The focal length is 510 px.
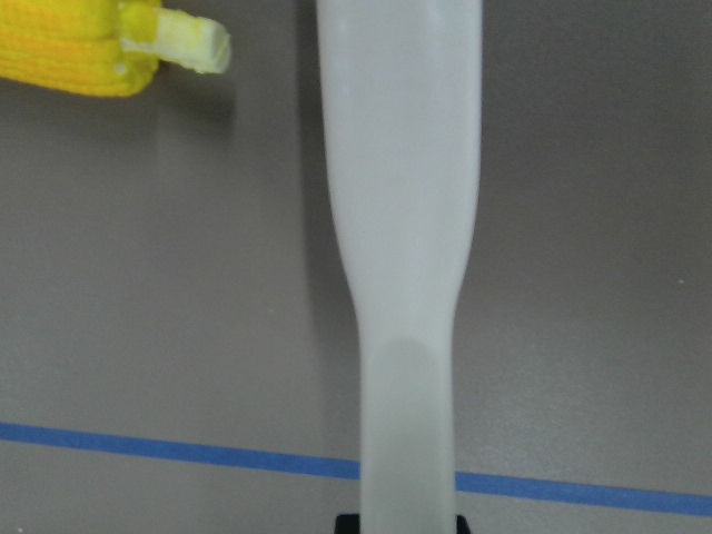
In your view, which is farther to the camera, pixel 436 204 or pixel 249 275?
pixel 249 275

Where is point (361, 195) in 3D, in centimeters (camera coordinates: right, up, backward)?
(0.1, 1.8, -13.3)

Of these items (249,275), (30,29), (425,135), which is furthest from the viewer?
(249,275)

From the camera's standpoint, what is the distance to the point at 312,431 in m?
0.238

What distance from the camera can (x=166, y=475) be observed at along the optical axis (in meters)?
0.255

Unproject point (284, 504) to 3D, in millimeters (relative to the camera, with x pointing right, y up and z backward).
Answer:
(-36, -116, -250)

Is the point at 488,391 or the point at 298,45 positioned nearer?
the point at 298,45

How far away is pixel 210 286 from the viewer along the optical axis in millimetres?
226

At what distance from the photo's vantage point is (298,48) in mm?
196

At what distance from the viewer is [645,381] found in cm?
21.3

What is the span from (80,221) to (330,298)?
11.6 cm

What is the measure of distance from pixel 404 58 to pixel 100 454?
0.787 ft

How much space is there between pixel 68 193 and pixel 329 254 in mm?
118

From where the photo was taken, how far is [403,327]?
0.133 m

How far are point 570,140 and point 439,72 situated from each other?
0.087m

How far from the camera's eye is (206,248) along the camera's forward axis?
8.74 inches

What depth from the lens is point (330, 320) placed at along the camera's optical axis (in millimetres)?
223

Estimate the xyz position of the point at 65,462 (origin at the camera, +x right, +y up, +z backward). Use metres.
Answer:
(-0.149, -0.100, -0.261)

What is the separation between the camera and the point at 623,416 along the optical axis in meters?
0.218

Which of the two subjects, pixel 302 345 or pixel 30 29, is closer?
pixel 30 29

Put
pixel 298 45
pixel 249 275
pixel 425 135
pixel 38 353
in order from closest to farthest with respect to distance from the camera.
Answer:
1. pixel 425 135
2. pixel 298 45
3. pixel 249 275
4. pixel 38 353

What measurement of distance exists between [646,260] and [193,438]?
0.707 feet

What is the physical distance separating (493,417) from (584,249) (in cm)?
8.2
